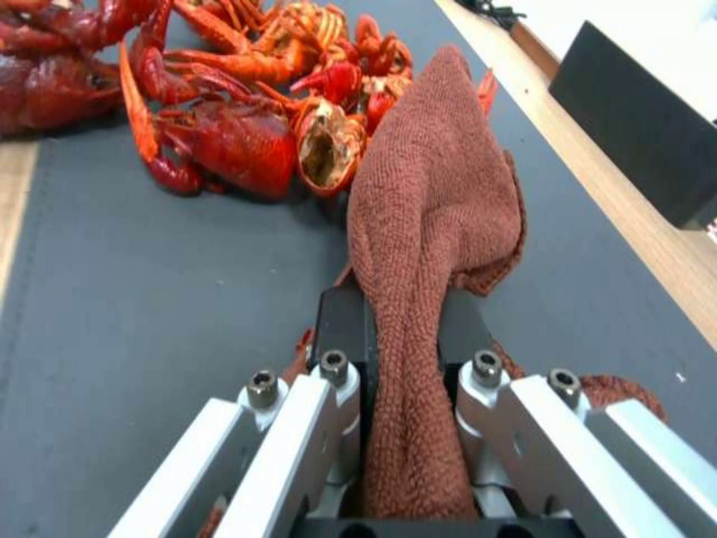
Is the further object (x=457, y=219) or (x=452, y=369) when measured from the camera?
(x=457, y=219)

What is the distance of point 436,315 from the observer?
10.7 cm

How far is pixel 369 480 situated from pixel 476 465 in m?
0.03

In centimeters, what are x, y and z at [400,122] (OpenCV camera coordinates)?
(1.5, -4.1, 13.5)

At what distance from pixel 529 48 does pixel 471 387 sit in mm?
653

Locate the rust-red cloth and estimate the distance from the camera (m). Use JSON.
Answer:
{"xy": [426, 223], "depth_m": 0.127}

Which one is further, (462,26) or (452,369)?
(462,26)

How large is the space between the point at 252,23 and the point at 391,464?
9.77 inches

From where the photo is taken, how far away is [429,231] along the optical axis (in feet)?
0.41

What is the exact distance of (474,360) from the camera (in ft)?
0.30

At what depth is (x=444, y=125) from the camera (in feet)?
0.45

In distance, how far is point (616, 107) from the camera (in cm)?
46.8

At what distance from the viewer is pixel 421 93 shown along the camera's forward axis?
0.14m

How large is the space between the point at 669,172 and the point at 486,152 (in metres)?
0.43

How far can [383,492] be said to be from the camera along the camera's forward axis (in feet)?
0.29

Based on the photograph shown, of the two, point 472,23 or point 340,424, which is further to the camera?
point 472,23

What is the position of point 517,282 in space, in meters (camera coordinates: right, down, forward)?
(0.099, 0.005, 0.228)

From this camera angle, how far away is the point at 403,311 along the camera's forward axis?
0.344 ft
